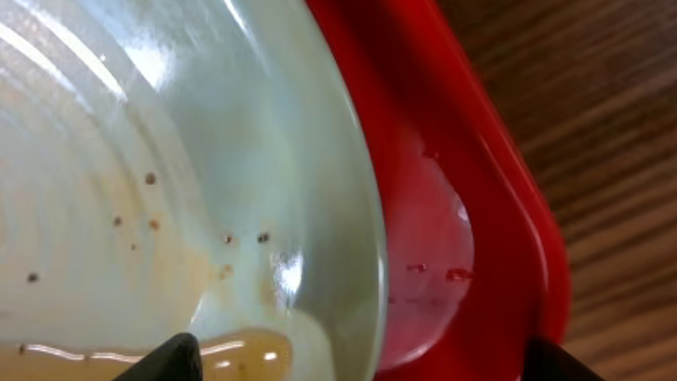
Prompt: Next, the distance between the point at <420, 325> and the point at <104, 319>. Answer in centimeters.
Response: 7

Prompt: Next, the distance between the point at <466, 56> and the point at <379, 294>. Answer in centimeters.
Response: 5

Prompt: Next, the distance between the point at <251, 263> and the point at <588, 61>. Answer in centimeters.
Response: 7

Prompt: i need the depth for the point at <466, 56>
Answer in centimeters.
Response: 9

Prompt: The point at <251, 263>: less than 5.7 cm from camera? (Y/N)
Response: N

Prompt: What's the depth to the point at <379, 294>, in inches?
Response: 4

